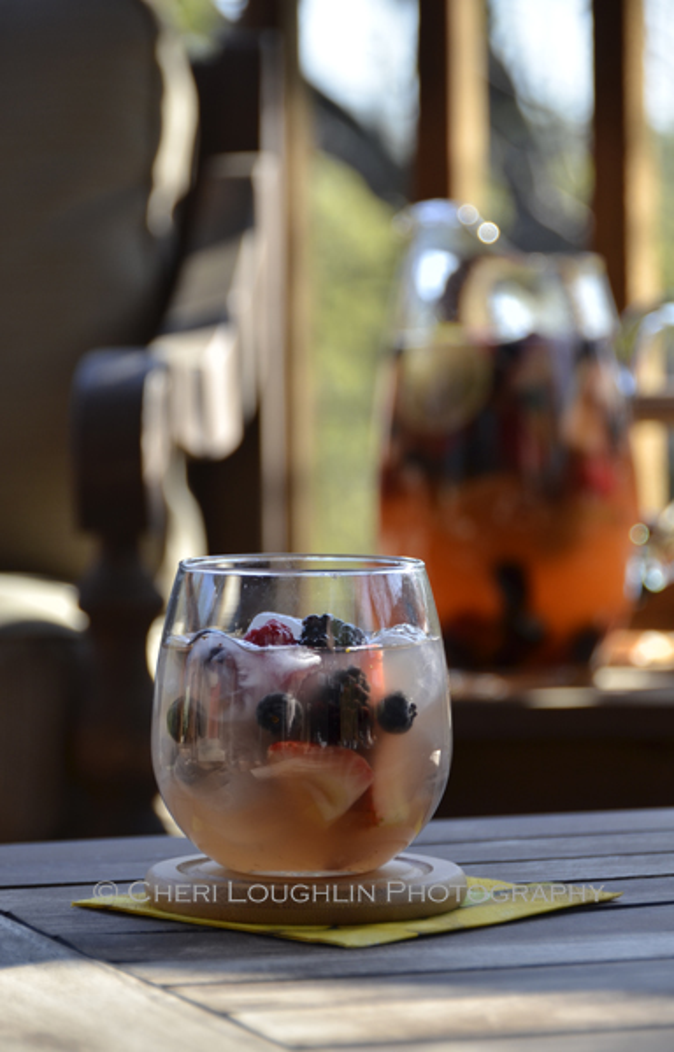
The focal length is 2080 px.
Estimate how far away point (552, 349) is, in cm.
105.2
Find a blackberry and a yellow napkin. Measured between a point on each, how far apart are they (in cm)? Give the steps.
Blackberry: at (343, 710), depth ≈ 65.2 cm
Yellow napkin: at (372, 935), depth ≈ 63.4 cm
Offset across the image ≈ 6.7 cm
Depth offset = 65.2 - 63.4 = 1.8 cm
Straight-line distance = √(offset across the image² + depth offset²) = √(6.7² + 1.8²) = 6.9 cm
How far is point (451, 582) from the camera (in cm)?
105.6
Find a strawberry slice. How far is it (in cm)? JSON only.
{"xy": [318, 775], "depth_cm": 65.0}
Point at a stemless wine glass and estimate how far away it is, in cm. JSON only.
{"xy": [301, 712], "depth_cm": 65.1}
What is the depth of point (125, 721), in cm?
116.1
